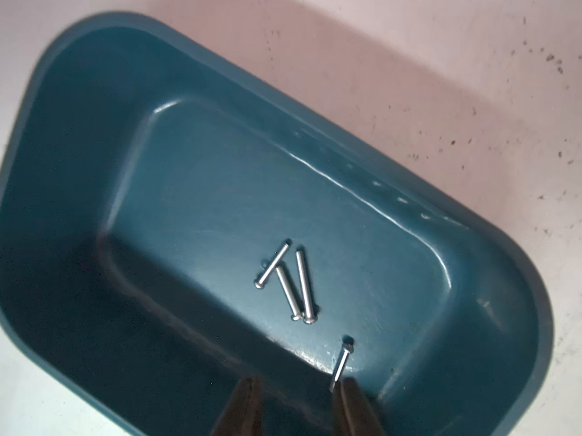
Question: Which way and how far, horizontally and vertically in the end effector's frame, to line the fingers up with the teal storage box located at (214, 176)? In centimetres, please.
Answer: 6.1 centimetres to the left; 2.9 centimetres up

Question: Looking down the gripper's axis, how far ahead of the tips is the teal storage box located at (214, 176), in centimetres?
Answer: 12.0 centimetres

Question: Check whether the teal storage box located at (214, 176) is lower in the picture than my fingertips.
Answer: no

